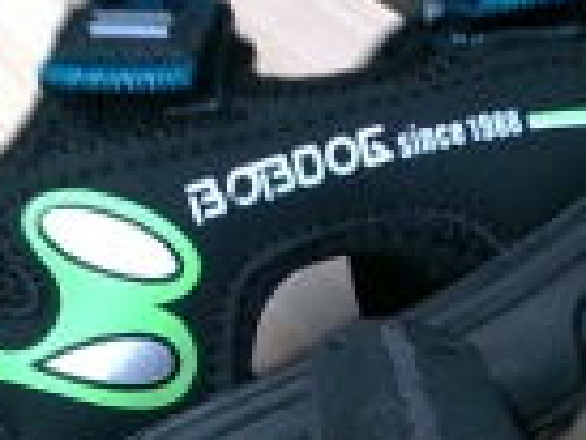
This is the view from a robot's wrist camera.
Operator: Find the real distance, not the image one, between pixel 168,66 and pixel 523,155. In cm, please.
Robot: 5.7 centimetres
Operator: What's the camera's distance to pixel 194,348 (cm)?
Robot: 14.0 centimetres
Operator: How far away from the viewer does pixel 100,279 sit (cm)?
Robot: 14.1 centimetres
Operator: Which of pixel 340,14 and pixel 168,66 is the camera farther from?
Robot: pixel 340,14
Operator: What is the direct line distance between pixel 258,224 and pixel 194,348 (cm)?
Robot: 2.2 centimetres
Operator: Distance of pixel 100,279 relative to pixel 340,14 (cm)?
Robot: 16.7 centimetres
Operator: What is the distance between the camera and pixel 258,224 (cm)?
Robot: 14.5 centimetres
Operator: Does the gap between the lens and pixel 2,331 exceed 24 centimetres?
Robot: nope
